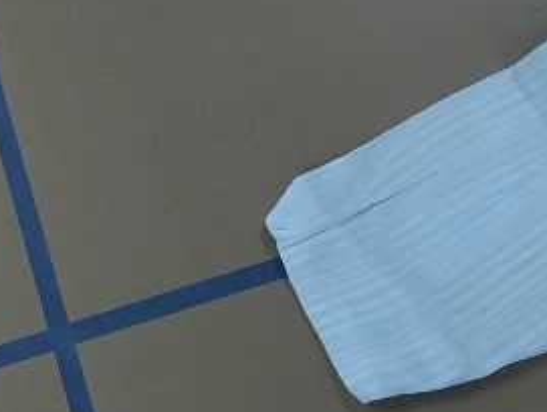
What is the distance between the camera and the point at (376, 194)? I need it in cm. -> 43.9
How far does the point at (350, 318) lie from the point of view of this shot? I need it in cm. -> 42.4
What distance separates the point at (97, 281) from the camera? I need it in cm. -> 42.4
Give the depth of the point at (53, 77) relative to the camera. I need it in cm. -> 44.6
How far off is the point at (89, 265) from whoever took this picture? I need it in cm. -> 42.5
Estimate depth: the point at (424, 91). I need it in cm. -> 45.3
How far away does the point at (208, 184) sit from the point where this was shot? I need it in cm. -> 43.7
